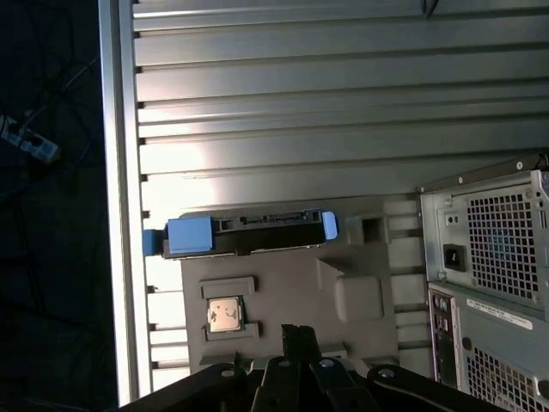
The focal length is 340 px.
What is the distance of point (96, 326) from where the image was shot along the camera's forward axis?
1.14 meters

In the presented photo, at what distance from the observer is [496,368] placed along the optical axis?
25.1 cm

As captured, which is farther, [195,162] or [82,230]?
[82,230]

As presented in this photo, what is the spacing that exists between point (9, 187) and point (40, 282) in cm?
34.5

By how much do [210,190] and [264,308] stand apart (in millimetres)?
137

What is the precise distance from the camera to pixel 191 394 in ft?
0.30

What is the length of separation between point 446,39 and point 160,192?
1.184 ft

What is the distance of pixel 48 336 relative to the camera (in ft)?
3.72

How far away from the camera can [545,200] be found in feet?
0.65

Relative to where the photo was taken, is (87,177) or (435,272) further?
(87,177)

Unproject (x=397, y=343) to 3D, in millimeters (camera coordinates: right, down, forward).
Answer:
(130, 146, 355)

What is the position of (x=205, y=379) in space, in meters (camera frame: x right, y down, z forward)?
(-0.021, 0.052, 0.100)

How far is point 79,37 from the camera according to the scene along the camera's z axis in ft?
3.98

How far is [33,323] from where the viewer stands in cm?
113.2

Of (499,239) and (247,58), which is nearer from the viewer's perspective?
(499,239)

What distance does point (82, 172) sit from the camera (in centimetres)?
117.2

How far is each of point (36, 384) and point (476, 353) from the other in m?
1.39

